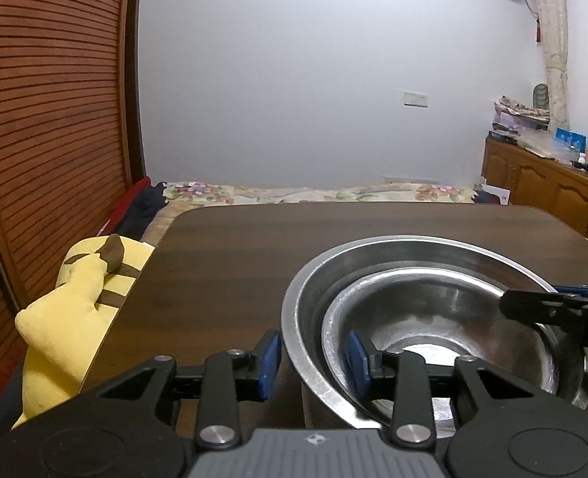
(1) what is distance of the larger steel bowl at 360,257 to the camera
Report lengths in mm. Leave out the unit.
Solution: 211
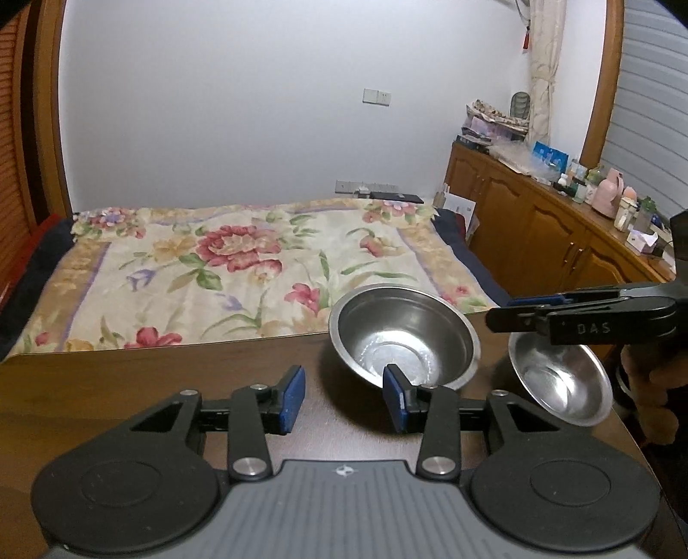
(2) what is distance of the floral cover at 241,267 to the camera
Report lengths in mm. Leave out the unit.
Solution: 832
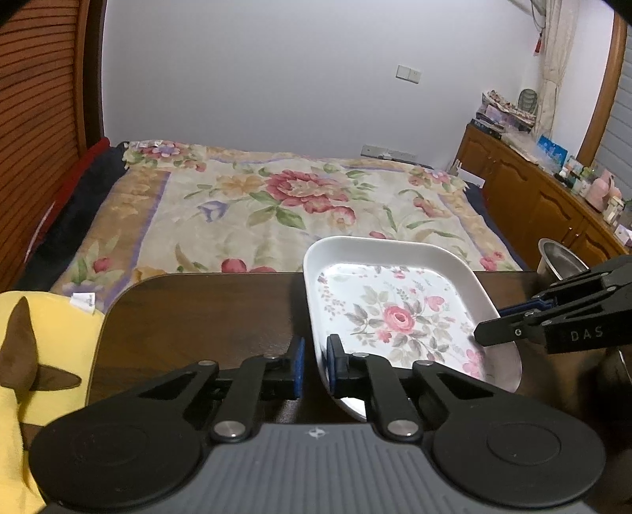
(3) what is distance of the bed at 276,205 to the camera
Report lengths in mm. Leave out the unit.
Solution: 787
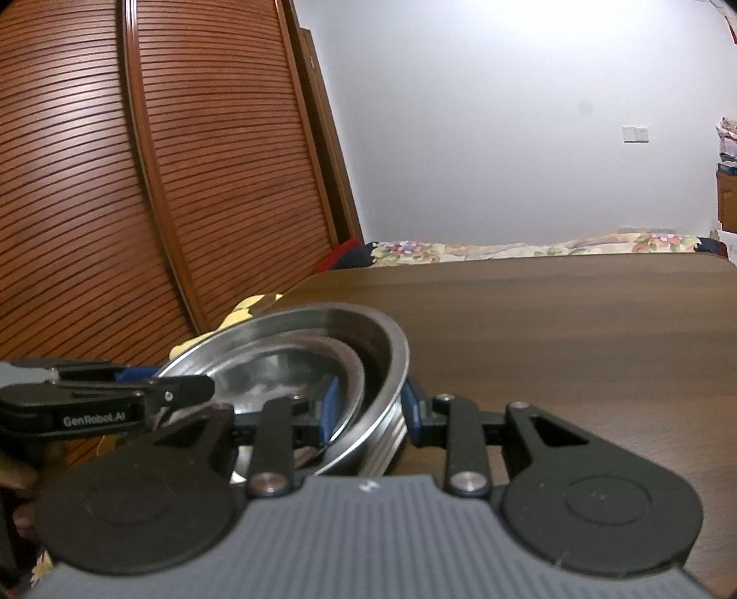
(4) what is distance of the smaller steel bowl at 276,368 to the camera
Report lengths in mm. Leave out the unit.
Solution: 221
